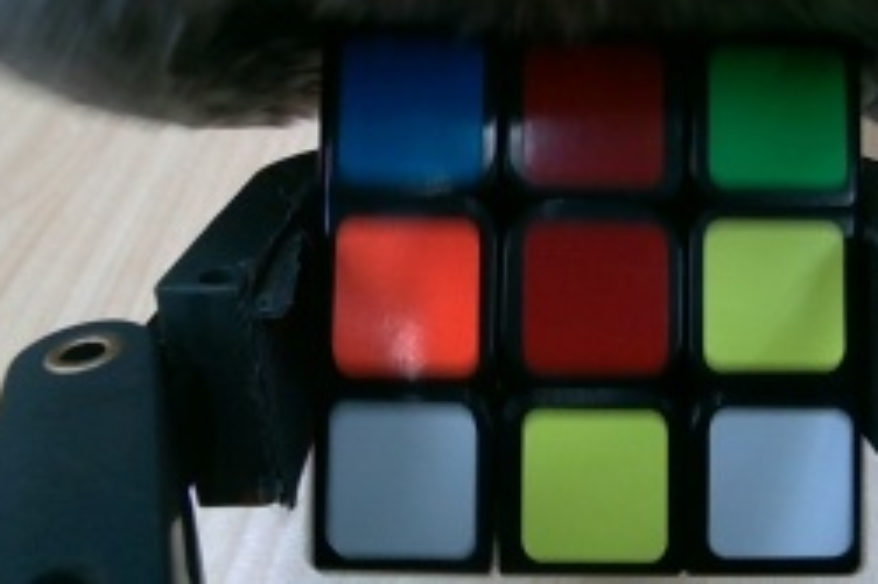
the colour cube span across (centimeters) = 5.8
